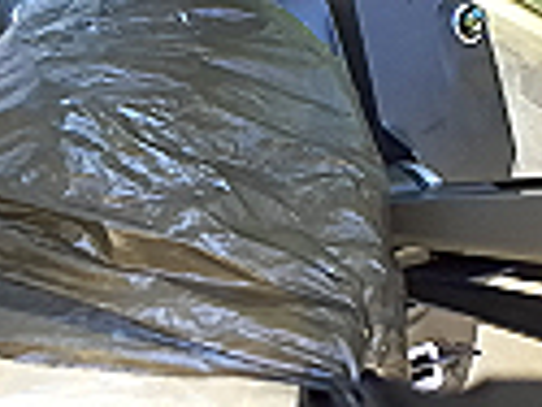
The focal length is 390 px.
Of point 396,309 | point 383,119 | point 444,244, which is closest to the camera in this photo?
point 396,309

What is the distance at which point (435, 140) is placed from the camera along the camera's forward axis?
0.528 m

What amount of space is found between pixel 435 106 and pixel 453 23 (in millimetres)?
124

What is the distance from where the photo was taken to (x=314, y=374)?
0.362 ft

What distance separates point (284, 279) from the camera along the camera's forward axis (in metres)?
0.130

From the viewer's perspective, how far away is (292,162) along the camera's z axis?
168 millimetres

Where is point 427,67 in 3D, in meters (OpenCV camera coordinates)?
(0.209, -0.183, 0.530)

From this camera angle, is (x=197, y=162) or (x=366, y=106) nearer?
(x=197, y=162)

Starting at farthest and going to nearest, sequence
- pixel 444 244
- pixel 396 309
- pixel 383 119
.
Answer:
pixel 383 119 → pixel 444 244 → pixel 396 309

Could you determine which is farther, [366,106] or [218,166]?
[366,106]

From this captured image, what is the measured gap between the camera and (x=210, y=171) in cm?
15.3

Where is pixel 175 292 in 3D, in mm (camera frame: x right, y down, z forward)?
(-31, 29, 126)

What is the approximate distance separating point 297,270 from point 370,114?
0.417 metres

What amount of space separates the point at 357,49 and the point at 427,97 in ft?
0.370

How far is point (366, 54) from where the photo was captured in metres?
0.506

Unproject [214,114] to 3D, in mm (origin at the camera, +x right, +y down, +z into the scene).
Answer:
(-24, -38, 169)

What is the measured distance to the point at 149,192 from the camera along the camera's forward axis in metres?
0.144

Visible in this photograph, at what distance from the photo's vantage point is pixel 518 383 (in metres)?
0.092

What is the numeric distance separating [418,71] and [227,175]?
458mm

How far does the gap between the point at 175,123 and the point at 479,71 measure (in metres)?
0.547

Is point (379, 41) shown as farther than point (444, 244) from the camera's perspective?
Yes

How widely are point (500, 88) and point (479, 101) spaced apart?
5.3 cm

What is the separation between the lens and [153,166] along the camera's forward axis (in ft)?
0.491
